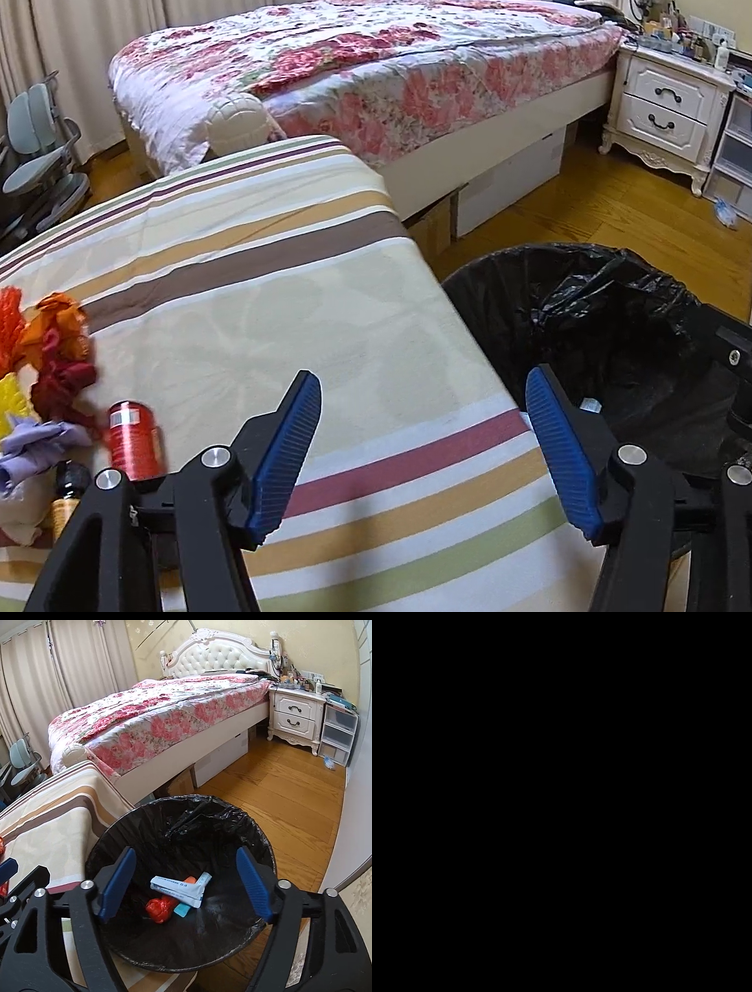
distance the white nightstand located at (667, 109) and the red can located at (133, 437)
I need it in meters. 1.842 metres.
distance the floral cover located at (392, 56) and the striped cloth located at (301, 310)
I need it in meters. 0.658 metres.
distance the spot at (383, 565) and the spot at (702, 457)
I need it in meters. 0.246 metres.
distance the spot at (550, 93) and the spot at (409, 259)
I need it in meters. 1.154 metres.
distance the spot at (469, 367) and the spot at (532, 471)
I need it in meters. 0.055 metres.
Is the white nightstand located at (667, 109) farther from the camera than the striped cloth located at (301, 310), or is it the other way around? The white nightstand.
